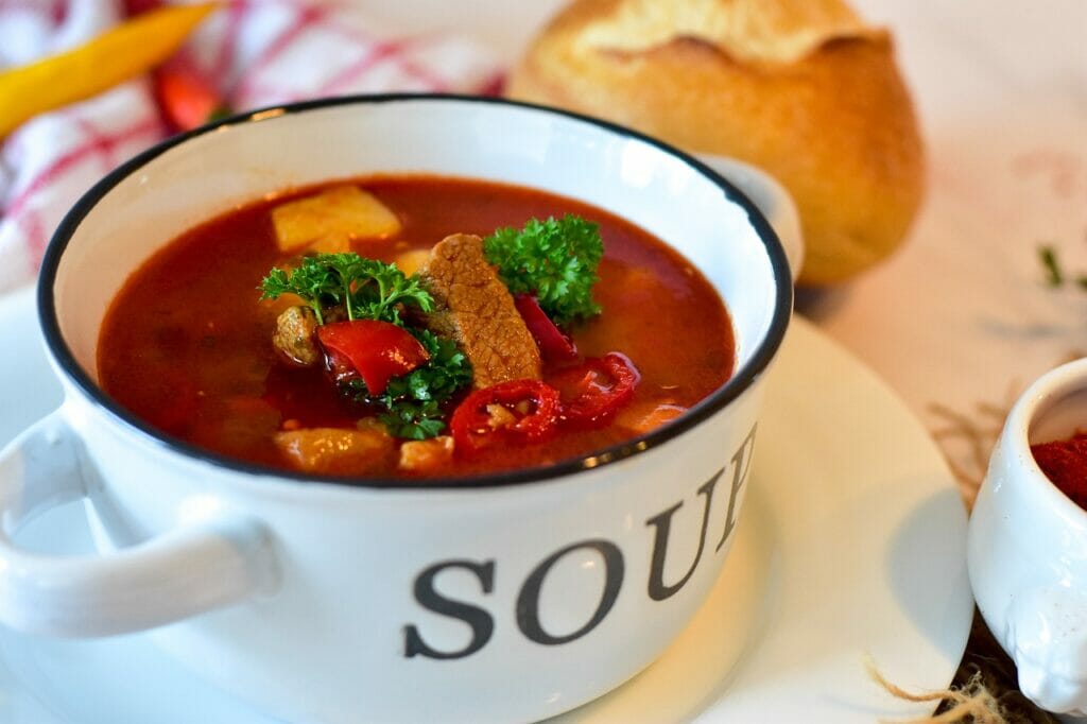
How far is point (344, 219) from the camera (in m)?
0.38
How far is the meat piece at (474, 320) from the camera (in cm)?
33.8
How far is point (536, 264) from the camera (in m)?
0.35
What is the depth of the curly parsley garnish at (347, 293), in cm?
33.4
